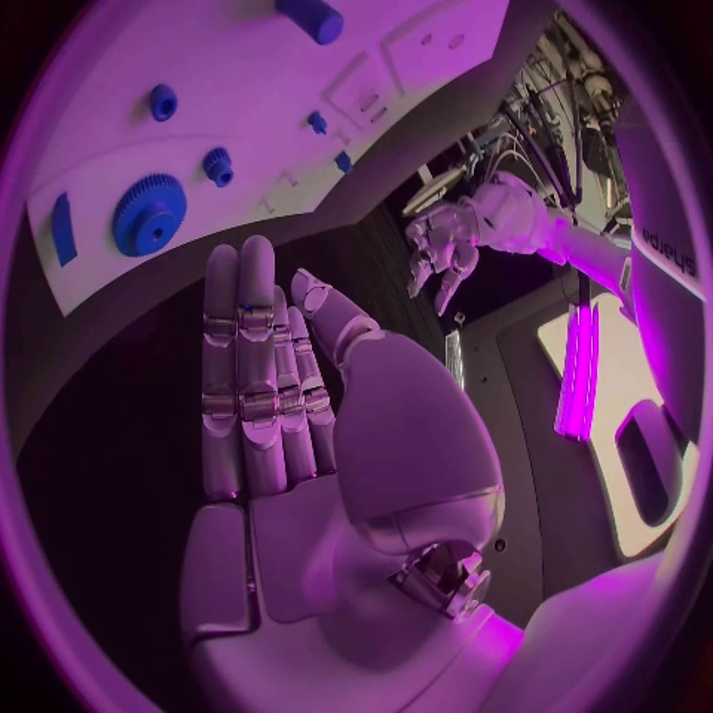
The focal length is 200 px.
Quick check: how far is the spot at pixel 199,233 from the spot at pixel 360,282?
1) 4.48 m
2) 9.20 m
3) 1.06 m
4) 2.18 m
3

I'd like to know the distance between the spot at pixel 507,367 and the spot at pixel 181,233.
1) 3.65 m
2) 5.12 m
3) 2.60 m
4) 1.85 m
3

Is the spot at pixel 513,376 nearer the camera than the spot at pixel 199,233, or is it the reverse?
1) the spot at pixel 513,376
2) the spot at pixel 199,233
2

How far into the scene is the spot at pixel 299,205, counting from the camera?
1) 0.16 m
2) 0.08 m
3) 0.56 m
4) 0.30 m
4

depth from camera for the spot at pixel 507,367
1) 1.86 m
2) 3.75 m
1

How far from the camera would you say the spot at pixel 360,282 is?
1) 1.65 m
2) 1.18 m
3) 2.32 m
2

